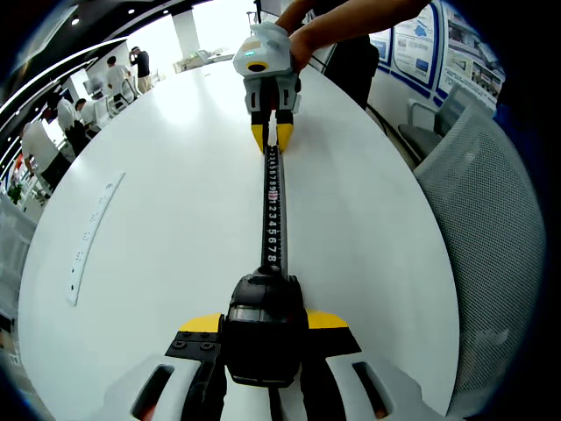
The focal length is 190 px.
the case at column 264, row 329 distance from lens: 8.1 cm
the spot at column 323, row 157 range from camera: 27.0 cm
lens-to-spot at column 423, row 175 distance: 23.9 cm
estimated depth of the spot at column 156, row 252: 20.3 cm
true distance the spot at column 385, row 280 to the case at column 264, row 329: 15.1 cm
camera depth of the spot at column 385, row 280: 16.4 cm
